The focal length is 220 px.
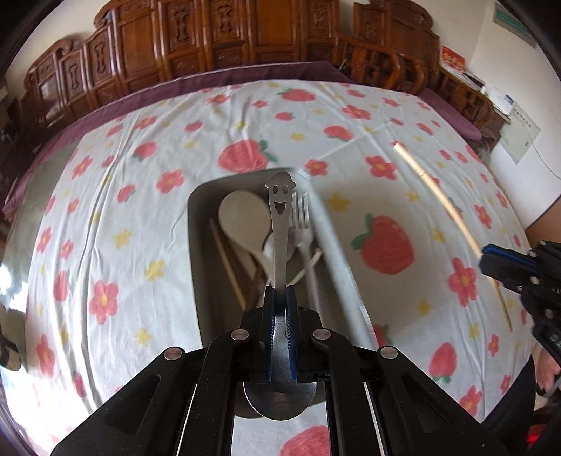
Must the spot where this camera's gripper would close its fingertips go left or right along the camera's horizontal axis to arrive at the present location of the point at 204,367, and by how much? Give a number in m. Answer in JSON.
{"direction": "left", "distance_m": 0.025}

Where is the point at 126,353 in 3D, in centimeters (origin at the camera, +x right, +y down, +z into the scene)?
(-16.3, 12.1, 16.1)

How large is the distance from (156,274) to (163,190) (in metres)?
0.122

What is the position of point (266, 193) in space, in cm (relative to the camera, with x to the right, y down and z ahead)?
(-1.5, -5.0, 23.1)

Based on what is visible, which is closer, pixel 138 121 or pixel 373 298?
pixel 373 298

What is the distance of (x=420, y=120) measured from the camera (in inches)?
16.23

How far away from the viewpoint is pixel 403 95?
0.493m

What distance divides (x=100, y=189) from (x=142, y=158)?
0.094 meters

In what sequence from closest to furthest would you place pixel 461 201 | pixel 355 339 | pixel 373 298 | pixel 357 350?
pixel 357 350
pixel 355 339
pixel 373 298
pixel 461 201

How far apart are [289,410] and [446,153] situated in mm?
538

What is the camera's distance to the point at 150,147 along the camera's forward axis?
31.0cm

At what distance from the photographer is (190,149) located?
0.993ft

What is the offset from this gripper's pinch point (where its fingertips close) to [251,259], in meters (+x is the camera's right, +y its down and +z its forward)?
(-0.027, -0.015, 0.079)

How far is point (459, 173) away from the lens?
0.322 meters

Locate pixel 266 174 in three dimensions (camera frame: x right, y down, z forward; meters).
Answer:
(-0.014, -0.065, 0.211)

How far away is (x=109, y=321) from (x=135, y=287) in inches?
2.16

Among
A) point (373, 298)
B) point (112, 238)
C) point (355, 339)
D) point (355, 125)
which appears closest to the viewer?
point (355, 339)

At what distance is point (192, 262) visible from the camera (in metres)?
0.161

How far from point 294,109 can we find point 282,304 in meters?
0.384

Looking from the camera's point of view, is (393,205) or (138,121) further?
(138,121)

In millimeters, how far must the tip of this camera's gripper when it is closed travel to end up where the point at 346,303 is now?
75

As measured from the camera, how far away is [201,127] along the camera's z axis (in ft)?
1.094

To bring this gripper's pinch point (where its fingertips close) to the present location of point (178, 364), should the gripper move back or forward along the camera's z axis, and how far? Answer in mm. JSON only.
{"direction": "back", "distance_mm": 71}

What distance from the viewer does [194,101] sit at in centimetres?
38.9

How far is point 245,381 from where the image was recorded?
67 millimetres

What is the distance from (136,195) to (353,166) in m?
0.322
